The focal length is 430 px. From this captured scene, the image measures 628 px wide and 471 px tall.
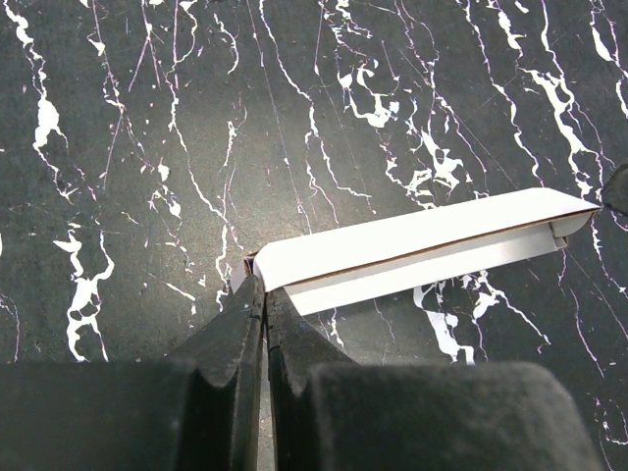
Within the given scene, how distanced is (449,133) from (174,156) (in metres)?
0.17

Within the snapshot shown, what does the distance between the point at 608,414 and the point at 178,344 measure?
0.834 ft

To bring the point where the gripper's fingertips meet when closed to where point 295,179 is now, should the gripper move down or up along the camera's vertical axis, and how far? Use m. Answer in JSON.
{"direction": "up", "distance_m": 0.051}

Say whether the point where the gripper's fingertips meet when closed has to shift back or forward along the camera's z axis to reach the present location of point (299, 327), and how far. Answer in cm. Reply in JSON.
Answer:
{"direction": "back", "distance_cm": 4.8}

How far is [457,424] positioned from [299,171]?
0.22 meters

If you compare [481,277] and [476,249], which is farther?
[481,277]

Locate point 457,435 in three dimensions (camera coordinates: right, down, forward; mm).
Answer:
(10, 14, 31)

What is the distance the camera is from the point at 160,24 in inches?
9.50

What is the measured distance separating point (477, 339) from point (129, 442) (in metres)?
0.25

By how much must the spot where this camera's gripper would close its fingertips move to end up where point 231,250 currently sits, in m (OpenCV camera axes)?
(-0.027, -0.011, 0.079)

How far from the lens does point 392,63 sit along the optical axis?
275 mm

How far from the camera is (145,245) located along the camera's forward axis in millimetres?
216

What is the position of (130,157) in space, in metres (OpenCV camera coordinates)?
(-0.100, -0.043, 0.223)

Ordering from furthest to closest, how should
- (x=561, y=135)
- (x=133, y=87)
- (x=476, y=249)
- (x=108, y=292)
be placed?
(x=561, y=135) > (x=133, y=87) > (x=108, y=292) > (x=476, y=249)

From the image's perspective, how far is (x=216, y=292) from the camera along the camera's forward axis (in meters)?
0.22

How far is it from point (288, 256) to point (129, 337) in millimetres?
113

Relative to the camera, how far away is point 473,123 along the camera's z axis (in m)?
0.28

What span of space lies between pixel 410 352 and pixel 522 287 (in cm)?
8.3

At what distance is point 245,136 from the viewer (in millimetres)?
241

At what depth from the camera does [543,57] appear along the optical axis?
305 mm

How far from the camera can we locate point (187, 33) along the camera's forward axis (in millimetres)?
244

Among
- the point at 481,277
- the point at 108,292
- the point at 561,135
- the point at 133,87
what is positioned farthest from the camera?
the point at 561,135

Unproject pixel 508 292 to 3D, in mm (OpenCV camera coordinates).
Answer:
(115, 34, 264)

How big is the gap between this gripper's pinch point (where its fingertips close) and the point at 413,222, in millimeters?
62

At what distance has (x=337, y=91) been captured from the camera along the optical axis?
26.1 centimetres

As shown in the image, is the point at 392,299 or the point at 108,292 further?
the point at 392,299

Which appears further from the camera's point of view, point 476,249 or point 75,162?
point 75,162
